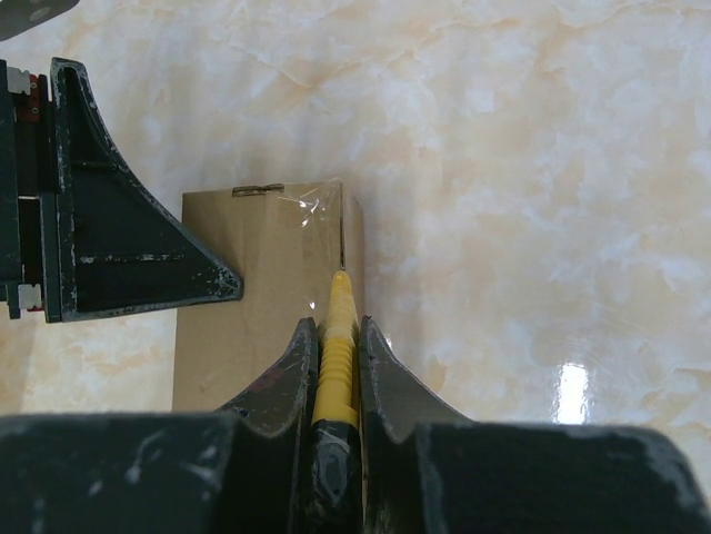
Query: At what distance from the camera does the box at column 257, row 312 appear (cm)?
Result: 22.0
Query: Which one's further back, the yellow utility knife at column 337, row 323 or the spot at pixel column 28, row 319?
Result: spot at pixel column 28, row 319
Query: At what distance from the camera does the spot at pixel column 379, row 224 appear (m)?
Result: 0.266
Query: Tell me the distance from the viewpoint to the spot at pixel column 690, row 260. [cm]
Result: 22.7
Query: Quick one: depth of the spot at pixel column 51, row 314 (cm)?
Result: 16.3
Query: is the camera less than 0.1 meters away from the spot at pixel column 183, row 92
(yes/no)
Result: No
